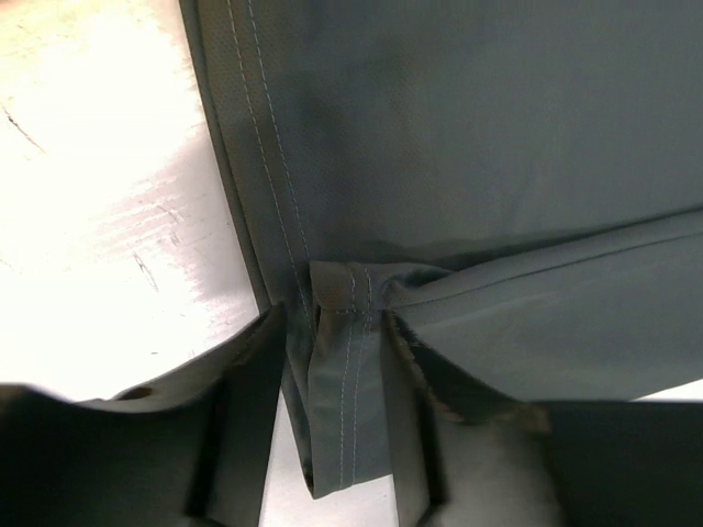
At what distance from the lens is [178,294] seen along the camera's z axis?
162 millimetres

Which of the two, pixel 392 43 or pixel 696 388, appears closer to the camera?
pixel 392 43

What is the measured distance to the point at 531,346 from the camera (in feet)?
0.676

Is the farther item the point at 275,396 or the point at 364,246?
the point at 364,246

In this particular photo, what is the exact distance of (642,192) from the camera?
19.6 centimetres

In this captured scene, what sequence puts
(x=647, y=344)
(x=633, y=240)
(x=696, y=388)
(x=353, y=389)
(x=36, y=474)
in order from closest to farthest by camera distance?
(x=36, y=474) → (x=353, y=389) → (x=633, y=240) → (x=647, y=344) → (x=696, y=388)

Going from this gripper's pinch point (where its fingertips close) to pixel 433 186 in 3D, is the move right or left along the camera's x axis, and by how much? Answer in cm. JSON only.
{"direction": "right", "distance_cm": 3.9}

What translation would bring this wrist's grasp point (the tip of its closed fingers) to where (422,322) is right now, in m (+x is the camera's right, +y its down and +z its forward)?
(0.036, 0.005, 0.028)

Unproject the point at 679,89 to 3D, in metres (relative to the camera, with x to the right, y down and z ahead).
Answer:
(0.139, -0.075, 0.179)

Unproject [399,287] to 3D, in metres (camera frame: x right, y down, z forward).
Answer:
(0.019, 0.008, 0.165)

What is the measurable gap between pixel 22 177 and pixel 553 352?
229mm

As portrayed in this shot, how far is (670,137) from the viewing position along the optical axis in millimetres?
188

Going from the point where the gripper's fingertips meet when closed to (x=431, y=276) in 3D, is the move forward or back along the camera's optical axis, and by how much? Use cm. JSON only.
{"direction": "forward", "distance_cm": 2.6}

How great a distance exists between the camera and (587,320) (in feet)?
0.685

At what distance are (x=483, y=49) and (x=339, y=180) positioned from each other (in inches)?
2.74

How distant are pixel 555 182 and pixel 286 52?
122 mm

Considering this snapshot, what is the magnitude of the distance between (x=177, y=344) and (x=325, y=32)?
0.415 feet

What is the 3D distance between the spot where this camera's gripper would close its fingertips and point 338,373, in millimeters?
35

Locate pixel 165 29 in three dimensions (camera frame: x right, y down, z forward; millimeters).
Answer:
(-56, -71, 128)

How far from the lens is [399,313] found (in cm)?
17.1

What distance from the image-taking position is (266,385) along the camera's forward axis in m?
0.111

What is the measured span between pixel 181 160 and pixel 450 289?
0.112 meters

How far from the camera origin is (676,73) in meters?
0.176

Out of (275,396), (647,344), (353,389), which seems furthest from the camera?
(647,344)

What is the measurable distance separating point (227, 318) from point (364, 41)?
11.3 centimetres

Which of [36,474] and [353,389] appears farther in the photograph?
[353,389]

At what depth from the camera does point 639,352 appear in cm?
23.0
